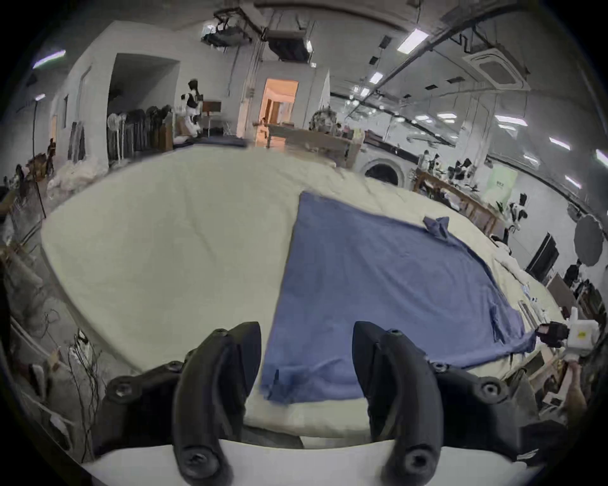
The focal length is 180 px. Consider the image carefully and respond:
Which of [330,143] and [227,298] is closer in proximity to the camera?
[227,298]

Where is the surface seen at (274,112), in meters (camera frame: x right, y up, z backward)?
(-1.055, 4.634, -5.248)

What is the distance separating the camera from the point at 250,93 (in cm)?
454.1

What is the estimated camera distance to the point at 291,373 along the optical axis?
0.505 feet

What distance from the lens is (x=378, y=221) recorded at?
0.469 m

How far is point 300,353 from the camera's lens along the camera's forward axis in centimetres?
17.2

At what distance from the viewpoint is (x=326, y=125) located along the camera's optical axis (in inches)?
58.82

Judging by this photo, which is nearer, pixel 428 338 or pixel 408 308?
pixel 428 338

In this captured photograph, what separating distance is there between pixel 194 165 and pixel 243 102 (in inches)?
238.57

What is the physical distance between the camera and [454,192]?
1.429 meters

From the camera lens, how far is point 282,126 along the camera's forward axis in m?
1.408

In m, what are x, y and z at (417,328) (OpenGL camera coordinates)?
(0.171, -0.129, -0.219)

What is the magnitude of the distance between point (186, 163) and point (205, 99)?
5.597m

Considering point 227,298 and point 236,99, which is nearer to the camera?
point 227,298

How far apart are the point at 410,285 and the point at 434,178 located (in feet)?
5.628

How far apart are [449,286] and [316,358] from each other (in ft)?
1.125

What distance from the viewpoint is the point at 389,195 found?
75.3cm

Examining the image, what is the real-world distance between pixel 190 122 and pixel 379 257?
398.1cm

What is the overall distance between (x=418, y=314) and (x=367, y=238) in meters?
0.196

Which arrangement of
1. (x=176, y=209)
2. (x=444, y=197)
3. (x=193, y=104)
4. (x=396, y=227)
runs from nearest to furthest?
1. (x=176, y=209)
2. (x=396, y=227)
3. (x=193, y=104)
4. (x=444, y=197)

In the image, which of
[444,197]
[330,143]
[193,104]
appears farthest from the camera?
[444,197]

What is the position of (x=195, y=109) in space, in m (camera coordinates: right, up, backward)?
(-2.121, 2.640, -2.456)

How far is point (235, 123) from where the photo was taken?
474.2 cm
